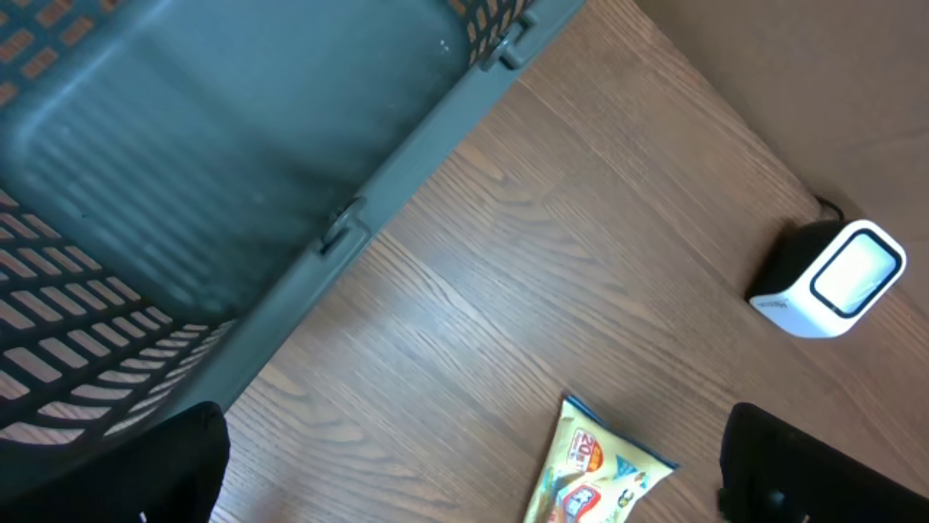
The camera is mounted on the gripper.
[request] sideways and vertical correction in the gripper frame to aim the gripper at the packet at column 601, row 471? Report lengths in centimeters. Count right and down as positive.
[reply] (+13.7, +32.8)
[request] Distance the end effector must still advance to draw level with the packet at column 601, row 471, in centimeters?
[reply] 26.5
